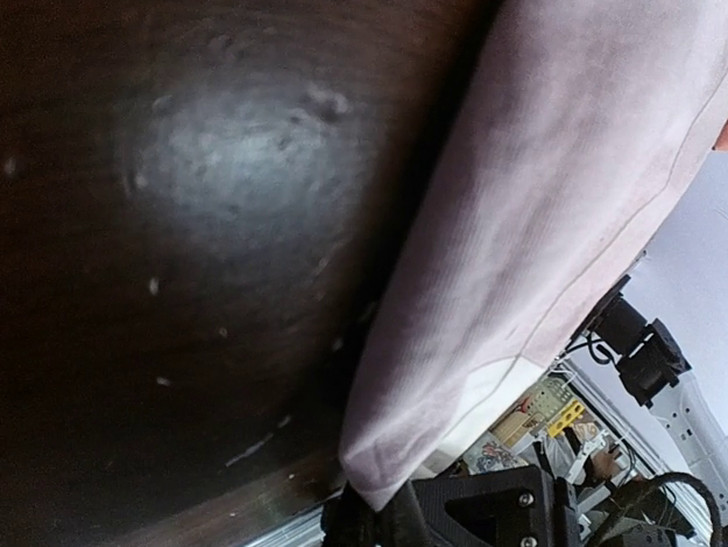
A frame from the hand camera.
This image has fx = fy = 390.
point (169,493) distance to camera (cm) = 6.0
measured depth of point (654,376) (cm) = 38.6
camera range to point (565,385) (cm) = 74.1
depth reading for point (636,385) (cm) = 40.8
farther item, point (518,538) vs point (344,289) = point (518,538)
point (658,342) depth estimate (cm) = 39.8
